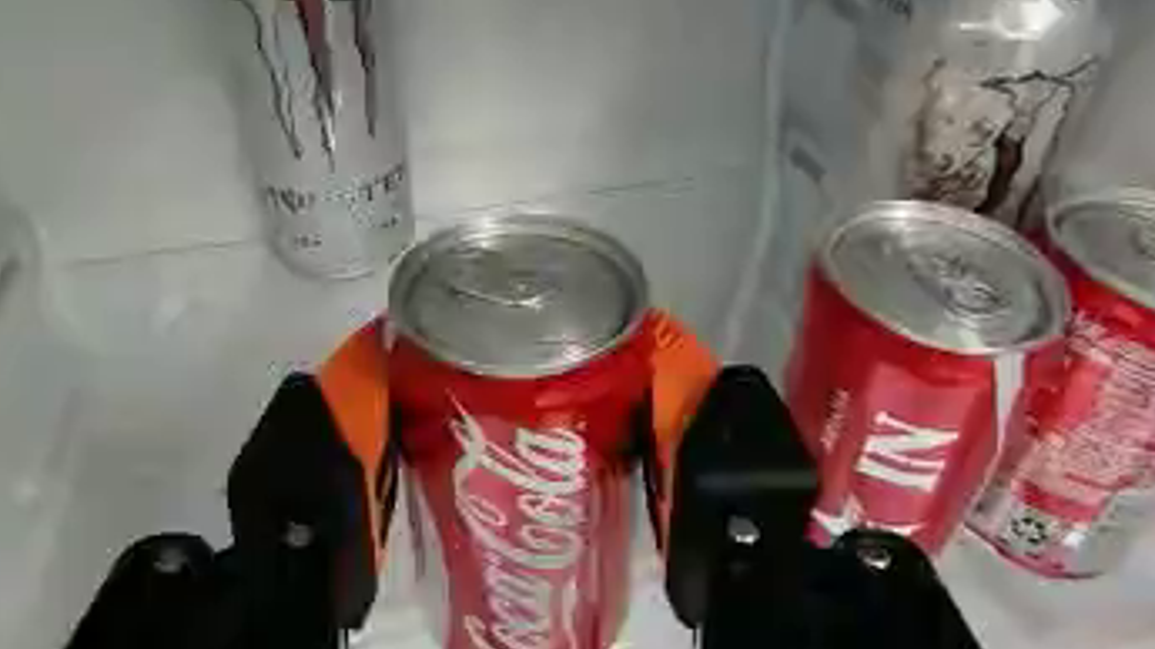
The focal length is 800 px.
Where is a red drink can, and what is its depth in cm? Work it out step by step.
Pixel: (507, 493)
Edges: (403, 449), (634, 449)
Apparent size = 634 - 403 = 231 px
Real size: about 4.3 cm
Distance = focal length * real size / apparent size = 800 * 4.3 / 231 = 14.9 cm
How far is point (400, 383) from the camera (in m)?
0.14
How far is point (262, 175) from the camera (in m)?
0.32
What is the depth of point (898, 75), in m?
0.23
